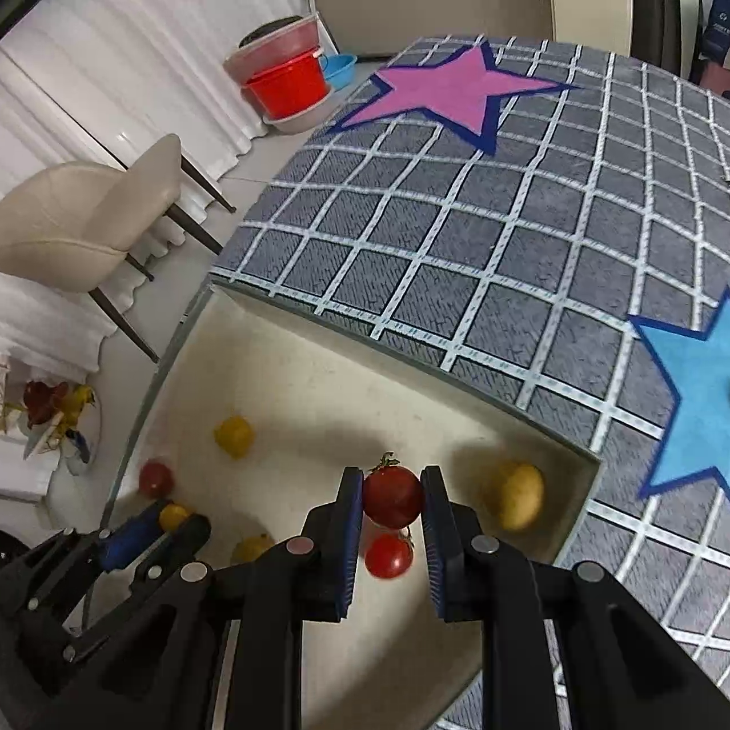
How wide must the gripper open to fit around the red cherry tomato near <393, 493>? Approximately 2.1 centimetres.
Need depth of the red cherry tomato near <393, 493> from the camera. Approximately 10.9 centimetres.
